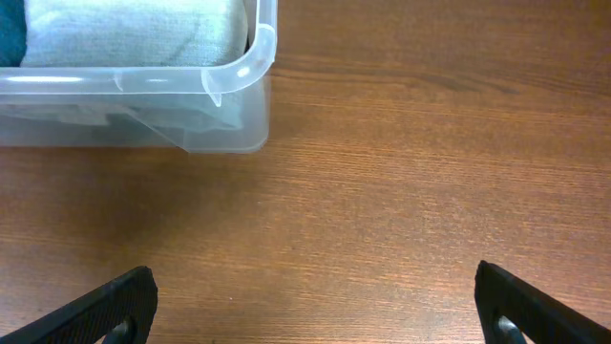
Must the jaws be moved left so they line up with the blue cloth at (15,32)? Write 1 for yes and 0 for no. 1
Along the tool's pointing axis, how far past the tip is the blue cloth? Roughly is fine. 0.15 metres
by how far is the blue cloth above or below the gripper axis in the wrist cam image
Roughly is fine. Up by 0.07 metres
